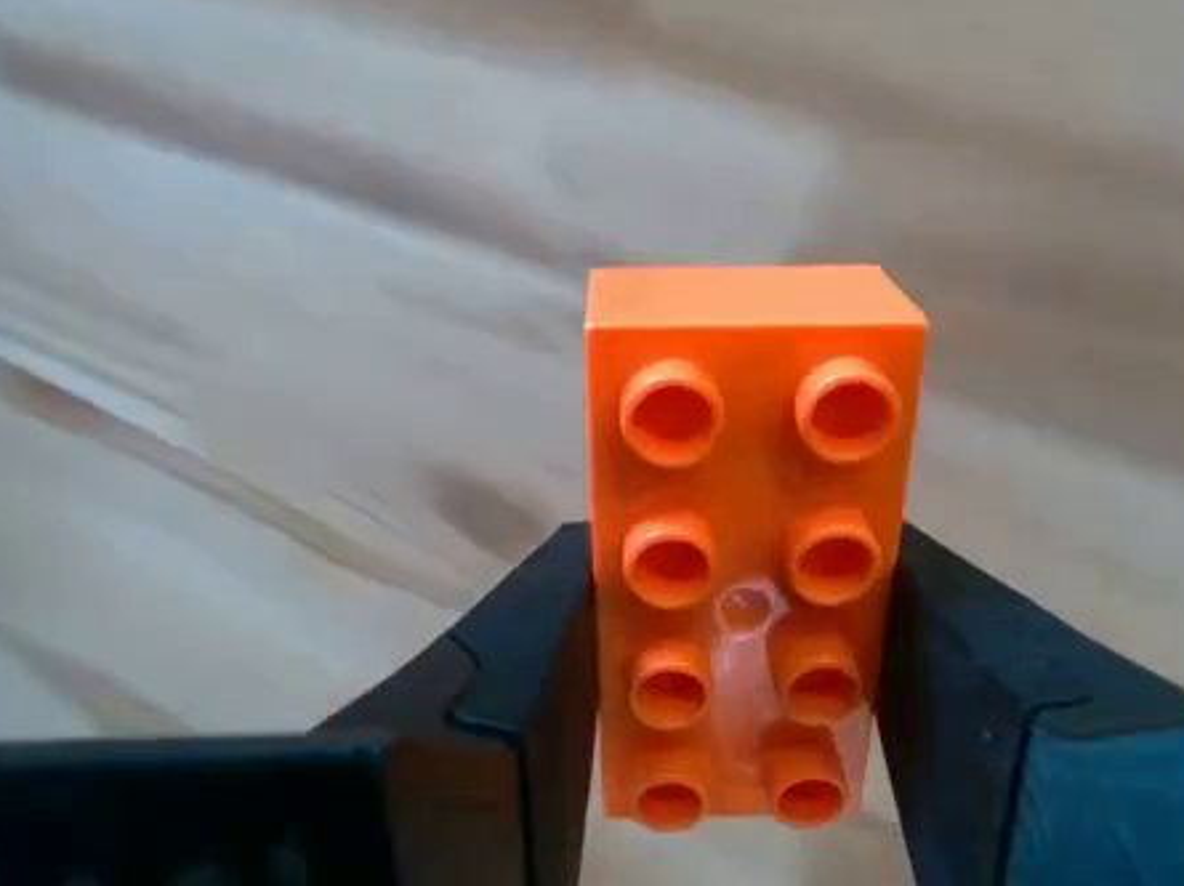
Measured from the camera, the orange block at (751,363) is 3.1 inches away.
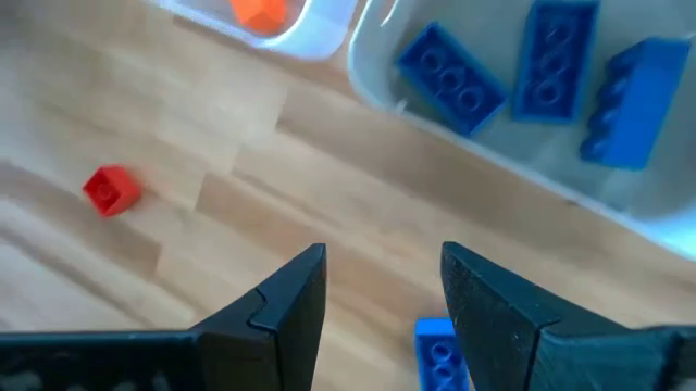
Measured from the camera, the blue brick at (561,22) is 7.6 inches away.
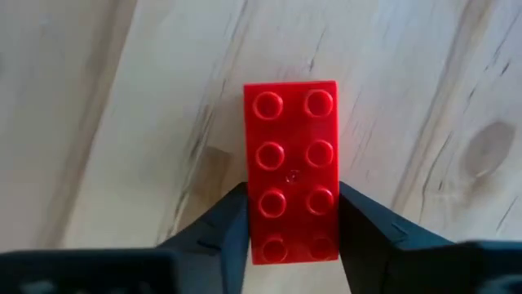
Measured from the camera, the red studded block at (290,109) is 3.5 inches away.
